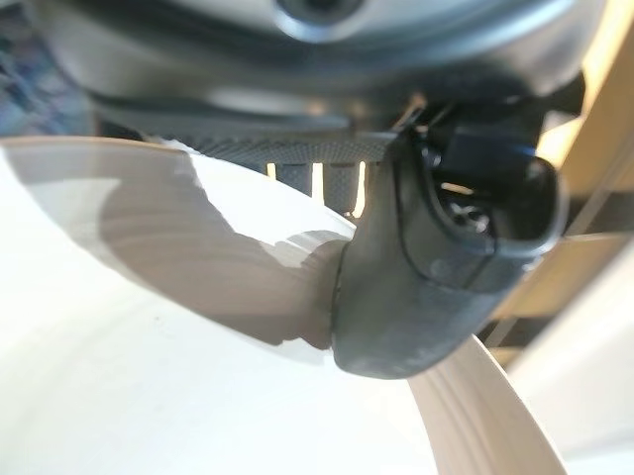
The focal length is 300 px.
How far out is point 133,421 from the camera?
0.082 m

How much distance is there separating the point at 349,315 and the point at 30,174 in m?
0.112

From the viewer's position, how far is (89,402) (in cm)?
8.0

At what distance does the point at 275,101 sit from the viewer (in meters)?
0.064

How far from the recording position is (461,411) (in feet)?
0.296

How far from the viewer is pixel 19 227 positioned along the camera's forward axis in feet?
0.299

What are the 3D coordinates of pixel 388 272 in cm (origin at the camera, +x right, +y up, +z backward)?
(1.5, -0.6, -7.4)

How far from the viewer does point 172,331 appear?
100mm

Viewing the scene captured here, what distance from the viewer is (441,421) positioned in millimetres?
88

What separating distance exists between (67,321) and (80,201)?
4.1 cm

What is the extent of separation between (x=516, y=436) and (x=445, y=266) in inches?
2.87

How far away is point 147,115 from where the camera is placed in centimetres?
7.1

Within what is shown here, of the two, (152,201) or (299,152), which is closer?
(299,152)

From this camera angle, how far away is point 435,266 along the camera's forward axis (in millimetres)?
64

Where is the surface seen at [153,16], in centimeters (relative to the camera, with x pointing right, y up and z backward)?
(-3.0, 4.0, -5.1)

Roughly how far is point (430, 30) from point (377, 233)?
4.0 cm

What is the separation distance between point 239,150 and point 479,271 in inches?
2.64

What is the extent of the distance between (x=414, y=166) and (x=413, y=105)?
1.3 centimetres

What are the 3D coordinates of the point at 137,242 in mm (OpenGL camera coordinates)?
(-69, 2, -108)

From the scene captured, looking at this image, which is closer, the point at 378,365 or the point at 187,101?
the point at 187,101
